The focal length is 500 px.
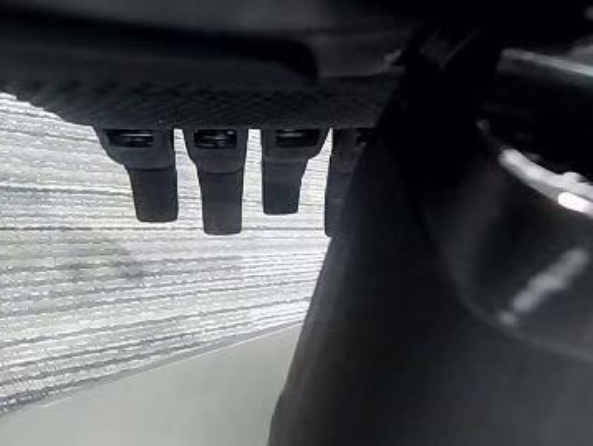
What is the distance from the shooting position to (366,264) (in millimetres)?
67

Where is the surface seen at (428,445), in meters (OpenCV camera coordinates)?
(0.016, 0.027, 0.064)

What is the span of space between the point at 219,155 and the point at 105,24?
6.8 centimetres

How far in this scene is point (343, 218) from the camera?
75mm

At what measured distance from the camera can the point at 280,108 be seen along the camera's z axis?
7.7cm

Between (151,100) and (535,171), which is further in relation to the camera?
(151,100)

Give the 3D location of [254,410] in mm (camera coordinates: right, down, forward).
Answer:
(-12, 51, 144)

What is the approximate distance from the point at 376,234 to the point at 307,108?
0.080 feet

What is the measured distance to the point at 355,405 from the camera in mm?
69

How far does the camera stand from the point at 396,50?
0.059 m

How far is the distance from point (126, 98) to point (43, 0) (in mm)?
23

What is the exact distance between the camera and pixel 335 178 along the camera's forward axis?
12.1 cm

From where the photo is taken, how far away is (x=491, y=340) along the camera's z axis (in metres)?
0.058

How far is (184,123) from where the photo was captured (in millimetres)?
86

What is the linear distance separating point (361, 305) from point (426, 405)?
0.045 ft

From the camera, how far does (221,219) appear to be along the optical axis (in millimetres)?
157

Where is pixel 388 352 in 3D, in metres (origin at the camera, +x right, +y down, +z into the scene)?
(0.011, 0.016, 0.065)

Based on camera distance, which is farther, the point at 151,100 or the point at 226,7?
the point at 151,100

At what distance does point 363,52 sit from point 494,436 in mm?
47

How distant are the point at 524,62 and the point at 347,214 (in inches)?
1.25
